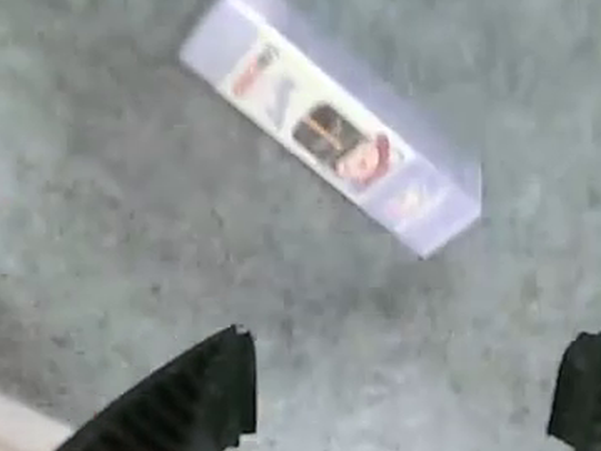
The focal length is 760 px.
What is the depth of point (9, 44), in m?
0.15
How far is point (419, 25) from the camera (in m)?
0.13
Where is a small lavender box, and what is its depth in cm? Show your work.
Pixel: (368, 142)
Endpoints: (209, 9), (468, 226)
Apparent size = sqrt((468 - 209)^2 + (226 - 9)^2) = 338 px
Real size: about 6.7 cm
Distance = focal length * real size / apparent size = 760 * 6.7 / 338 = 15.1 cm
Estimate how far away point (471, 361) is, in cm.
18.1
